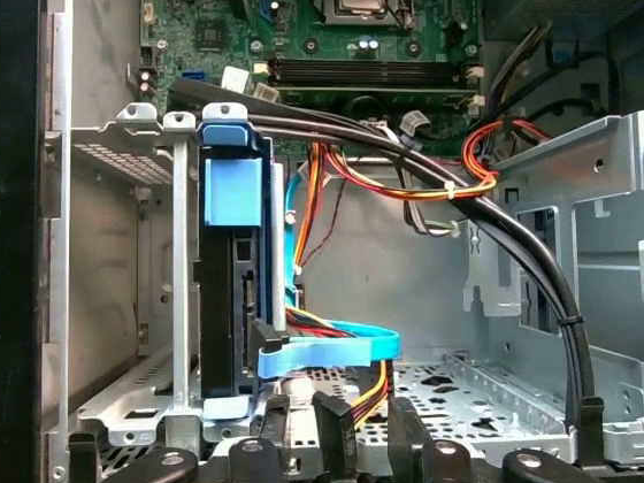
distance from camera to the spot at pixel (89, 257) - 23.8 cm
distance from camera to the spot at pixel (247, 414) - 17.1 cm
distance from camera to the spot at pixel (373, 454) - 16.6 cm
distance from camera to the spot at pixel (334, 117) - 26.4 cm
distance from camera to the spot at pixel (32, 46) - 15.5 cm
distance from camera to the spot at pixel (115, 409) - 18.1 cm
